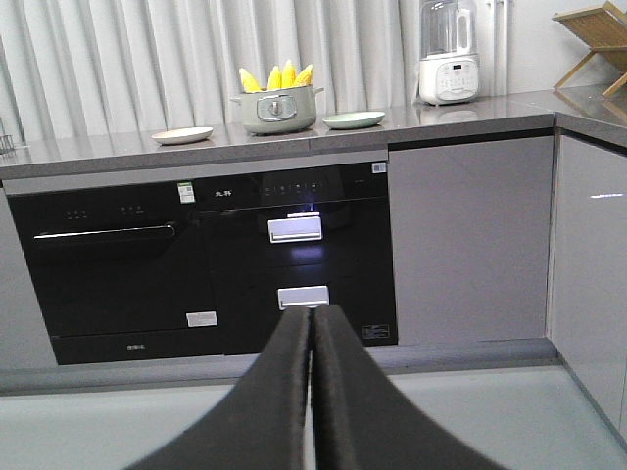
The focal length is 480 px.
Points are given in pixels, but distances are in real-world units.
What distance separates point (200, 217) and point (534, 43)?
141.8 centimetres

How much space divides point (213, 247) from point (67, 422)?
74.3 centimetres

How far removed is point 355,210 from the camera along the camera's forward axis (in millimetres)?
1477

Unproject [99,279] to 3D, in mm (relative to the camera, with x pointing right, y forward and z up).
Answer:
(-691, 1587, -191)

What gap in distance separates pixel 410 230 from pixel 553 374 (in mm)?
650

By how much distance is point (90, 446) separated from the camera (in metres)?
1.462

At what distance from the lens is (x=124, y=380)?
1.725 m

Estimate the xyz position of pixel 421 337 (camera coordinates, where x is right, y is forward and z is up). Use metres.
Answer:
(0.359, 1.610, -0.385)

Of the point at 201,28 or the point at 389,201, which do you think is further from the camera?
the point at 201,28

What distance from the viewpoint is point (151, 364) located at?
1.697m

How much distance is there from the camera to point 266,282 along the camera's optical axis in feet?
5.157

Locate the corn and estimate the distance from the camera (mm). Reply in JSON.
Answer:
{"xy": [276, 77], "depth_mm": 1638}

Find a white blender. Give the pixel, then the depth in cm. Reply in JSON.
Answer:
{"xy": [448, 54], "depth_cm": 176.5}

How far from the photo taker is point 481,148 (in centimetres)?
139.0

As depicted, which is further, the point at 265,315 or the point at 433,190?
the point at 265,315

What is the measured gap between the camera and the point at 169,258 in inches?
61.17

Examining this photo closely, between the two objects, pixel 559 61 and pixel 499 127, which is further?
pixel 559 61

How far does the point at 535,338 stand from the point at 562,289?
23.9 centimetres

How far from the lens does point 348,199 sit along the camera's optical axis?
1.466 metres
